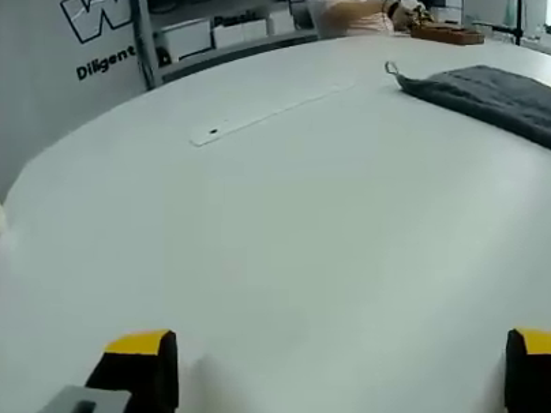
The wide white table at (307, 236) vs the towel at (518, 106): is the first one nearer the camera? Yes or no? yes
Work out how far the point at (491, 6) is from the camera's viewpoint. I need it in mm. 2878 mm
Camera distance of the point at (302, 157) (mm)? 278 mm
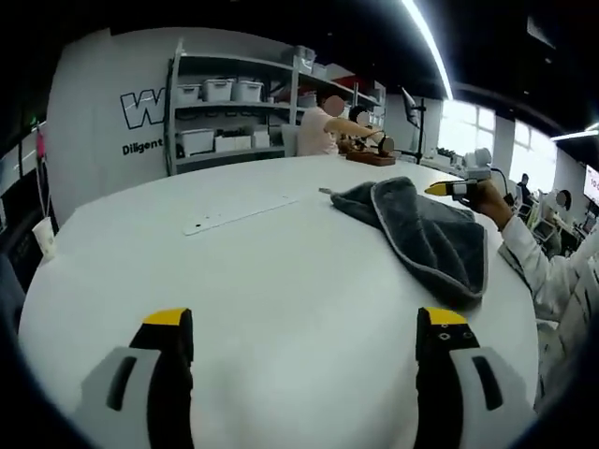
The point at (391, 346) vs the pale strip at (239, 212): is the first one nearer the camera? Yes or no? yes
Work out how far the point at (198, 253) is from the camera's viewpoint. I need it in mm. 261 mm
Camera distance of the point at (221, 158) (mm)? 2350 mm
